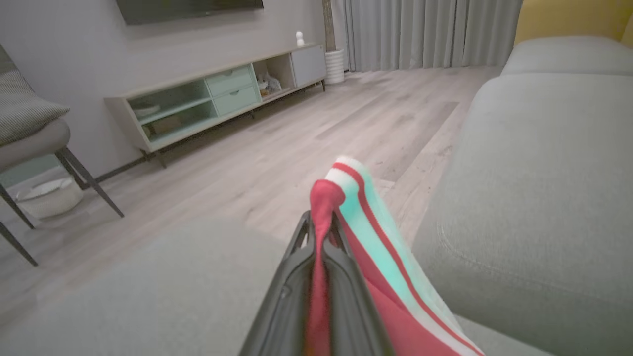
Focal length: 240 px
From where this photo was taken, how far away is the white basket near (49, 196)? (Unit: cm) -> 130.2 cm
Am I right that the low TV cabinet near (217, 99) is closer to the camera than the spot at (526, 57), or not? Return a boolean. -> false
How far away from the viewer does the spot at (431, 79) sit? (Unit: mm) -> 2431 mm
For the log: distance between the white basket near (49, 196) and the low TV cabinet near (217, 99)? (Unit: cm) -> 117.1 cm
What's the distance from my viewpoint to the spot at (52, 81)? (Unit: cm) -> 134.7 cm
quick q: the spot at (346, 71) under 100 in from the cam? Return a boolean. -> false
